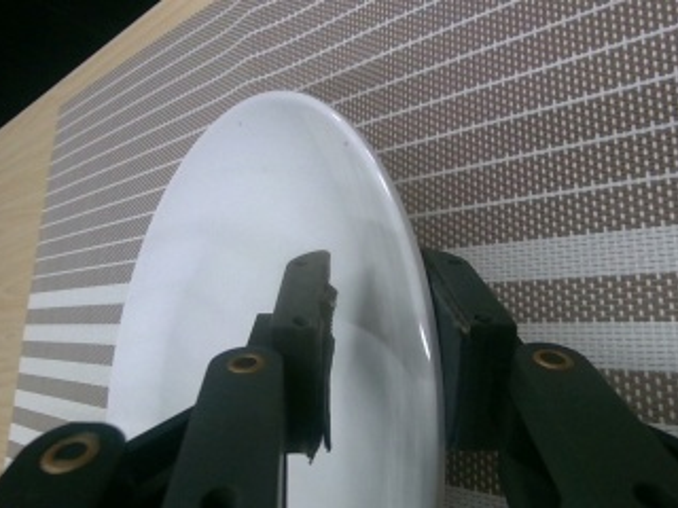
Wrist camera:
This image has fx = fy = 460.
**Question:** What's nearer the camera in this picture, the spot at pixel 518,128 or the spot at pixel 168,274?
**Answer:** The spot at pixel 518,128.

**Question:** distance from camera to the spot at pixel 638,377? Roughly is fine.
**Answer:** 11 cm.

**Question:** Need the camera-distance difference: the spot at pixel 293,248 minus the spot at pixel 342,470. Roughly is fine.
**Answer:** 5 cm.

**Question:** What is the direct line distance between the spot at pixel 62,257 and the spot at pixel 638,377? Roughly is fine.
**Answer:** 33 cm.

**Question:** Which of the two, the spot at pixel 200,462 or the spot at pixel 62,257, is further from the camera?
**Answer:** The spot at pixel 62,257.

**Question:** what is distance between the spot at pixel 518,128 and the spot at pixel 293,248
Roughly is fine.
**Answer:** 8 cm.

